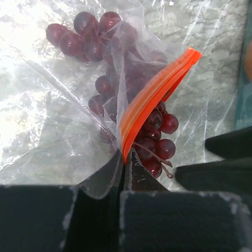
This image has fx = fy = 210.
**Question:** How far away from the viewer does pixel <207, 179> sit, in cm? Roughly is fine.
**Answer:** 14 centimetres

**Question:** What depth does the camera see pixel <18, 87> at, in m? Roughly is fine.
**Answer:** 0.21 metres

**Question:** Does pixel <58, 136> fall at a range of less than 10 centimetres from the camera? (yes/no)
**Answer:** no

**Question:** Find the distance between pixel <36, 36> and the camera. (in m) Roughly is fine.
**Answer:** 0.20 metres

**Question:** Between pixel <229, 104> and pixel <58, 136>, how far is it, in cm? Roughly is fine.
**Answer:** 23 centimetres

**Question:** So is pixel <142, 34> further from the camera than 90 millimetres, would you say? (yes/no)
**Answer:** yes

